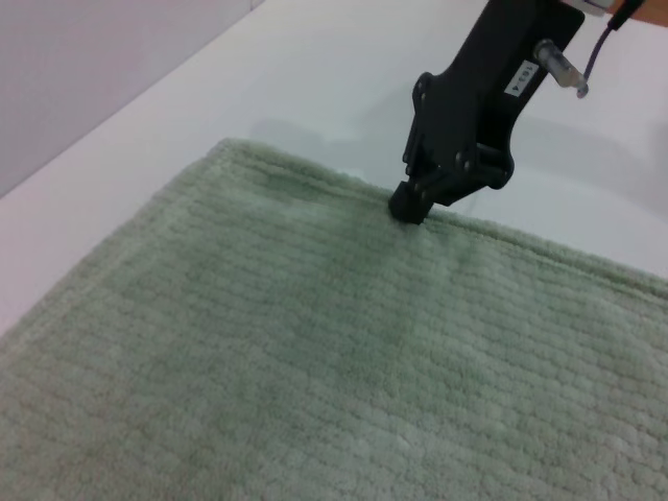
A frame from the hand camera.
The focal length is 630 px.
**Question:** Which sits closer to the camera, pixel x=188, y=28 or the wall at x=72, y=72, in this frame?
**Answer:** The wall at x=72, y=72.

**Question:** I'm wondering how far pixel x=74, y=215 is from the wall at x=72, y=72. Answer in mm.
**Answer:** 94mm.

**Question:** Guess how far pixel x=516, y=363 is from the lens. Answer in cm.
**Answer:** 30.9cm.

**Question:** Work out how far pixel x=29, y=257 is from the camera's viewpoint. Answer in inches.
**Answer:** 13.6in.

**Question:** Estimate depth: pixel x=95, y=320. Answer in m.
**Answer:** 0.313m.

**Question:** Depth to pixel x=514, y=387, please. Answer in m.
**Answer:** 0.299m.

